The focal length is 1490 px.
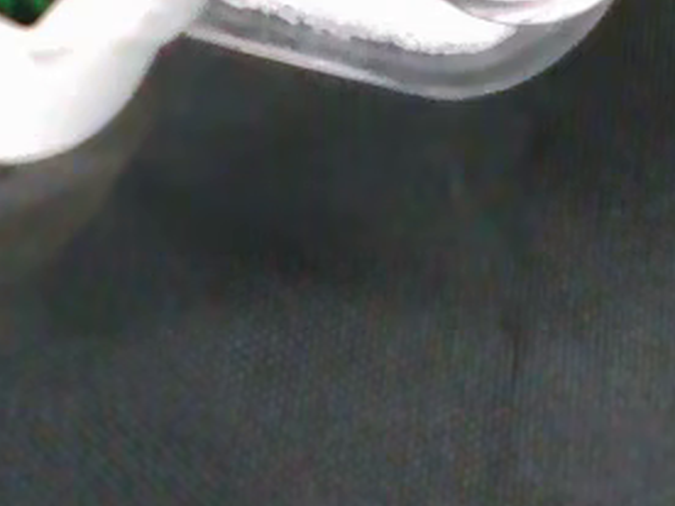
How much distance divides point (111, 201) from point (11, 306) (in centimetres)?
1.3

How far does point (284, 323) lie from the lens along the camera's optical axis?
0.132 metres

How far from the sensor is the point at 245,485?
0.125m

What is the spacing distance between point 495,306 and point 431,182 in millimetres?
14

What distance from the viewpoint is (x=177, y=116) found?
5.54 inches

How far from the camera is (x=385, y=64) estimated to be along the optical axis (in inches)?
5.51

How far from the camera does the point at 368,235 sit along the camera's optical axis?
0.136 meters

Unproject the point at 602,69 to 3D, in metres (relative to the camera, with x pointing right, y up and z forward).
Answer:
(0.026, 0.018, 0.146)

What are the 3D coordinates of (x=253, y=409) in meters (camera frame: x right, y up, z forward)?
(-0.007, -0.013, 0.128)

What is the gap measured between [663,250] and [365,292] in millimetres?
28

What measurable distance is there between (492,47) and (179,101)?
0.029 m

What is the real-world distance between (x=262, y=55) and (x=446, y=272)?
0.091ft

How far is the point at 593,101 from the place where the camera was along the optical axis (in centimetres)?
14.5

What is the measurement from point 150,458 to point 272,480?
1.0cm

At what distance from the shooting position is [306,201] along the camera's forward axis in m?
0.138

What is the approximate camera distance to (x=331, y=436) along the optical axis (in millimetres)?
127

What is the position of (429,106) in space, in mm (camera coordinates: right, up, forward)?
(9, 14, 143)

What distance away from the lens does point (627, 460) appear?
0.128 meters
